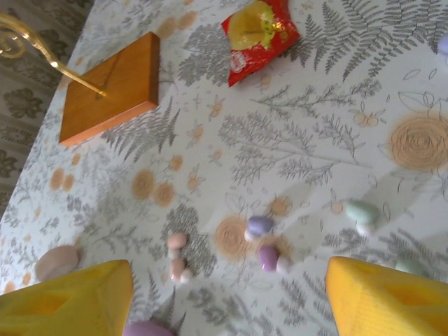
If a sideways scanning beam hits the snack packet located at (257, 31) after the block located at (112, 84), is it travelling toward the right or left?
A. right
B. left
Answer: A
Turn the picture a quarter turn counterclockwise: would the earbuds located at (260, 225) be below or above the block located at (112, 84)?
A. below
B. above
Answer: B
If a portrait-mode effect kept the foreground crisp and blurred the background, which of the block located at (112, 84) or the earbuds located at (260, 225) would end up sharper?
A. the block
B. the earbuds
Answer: B
